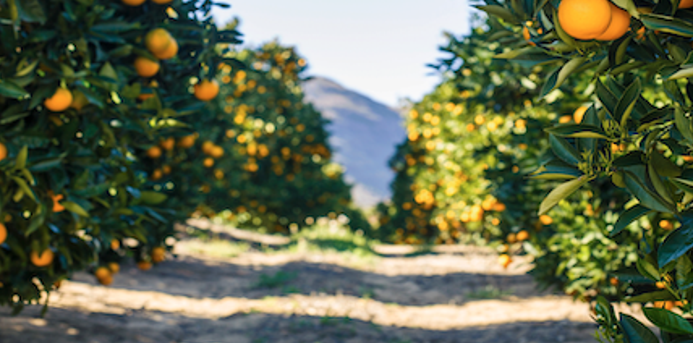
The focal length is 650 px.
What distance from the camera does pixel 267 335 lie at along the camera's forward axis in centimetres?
604

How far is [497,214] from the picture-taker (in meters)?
5.94

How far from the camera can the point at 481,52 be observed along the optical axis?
4515 millimetres

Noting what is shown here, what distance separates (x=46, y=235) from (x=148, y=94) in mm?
717

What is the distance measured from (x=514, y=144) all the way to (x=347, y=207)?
13.8 metres

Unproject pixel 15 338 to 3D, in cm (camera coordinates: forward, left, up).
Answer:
(556, 266, -136)

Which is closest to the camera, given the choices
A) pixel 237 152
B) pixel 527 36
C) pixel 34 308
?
pixel 527 36

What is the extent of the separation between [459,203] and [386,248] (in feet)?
30.5

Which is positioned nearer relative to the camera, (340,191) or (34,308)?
(34,308)

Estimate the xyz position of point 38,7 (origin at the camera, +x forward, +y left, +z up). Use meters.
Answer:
(2.38, 1.07, 0.57)

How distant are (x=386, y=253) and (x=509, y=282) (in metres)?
6.25

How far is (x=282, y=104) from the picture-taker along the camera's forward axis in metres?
14.9

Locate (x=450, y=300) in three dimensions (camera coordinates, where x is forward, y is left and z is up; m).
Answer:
(8.53, -1.39, -1.71)

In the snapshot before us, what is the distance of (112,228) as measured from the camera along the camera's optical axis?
3.02 metres

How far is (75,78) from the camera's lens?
2.51 metres

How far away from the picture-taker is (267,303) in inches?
292

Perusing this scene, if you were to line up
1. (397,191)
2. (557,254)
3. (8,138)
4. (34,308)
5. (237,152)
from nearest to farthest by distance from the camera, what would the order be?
1. (8,138)
2. (557,254)
3. (34,308)
4. (237,152)
5. (397,191)

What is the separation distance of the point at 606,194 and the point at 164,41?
2.82 metres

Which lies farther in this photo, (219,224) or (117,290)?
(219,224)

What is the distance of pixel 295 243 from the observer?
14029 millimetres

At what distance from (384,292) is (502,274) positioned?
257cm

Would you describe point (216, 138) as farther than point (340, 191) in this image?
No

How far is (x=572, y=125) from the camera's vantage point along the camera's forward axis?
4.54 feet
